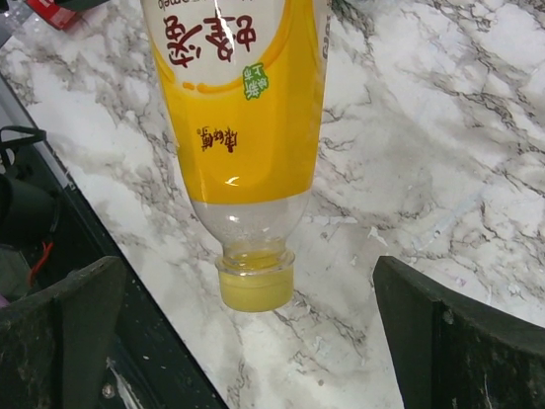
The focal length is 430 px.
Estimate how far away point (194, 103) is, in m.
0.132
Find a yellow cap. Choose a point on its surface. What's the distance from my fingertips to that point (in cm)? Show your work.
Where the fingertips would meet: at (246, 265), depth: about 14.9 cm
Yellow cap: at (255, 292), depth: about 15.7 cm
Ahead = object depth - fingertip depth = 15.7 - 14.9 = 0.8 cm
Right of the fingertips: about 0.3 cm
Down from the fingertips: about 1.1 cm
Total distance = sqrt(ahead^2 + right^2 + down^2) = sqrt(0.8^2 + 0.3^2 + 1.1^2) = 1.4 cm
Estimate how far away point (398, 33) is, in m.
0.356
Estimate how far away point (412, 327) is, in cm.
11.2
